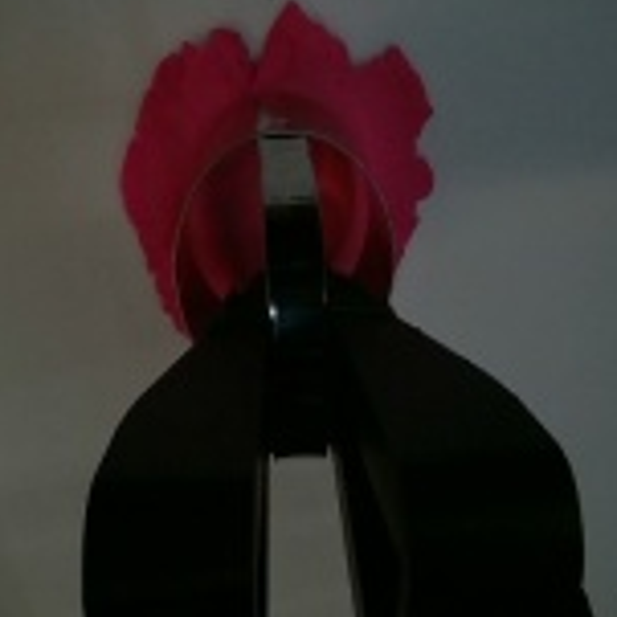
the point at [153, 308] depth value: 8.3 inches
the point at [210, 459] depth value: 3.1 inches
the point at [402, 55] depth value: 7.6 inches
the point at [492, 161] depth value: 8.3 inches
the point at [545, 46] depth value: 7.8 inches
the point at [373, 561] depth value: 4.4 inches
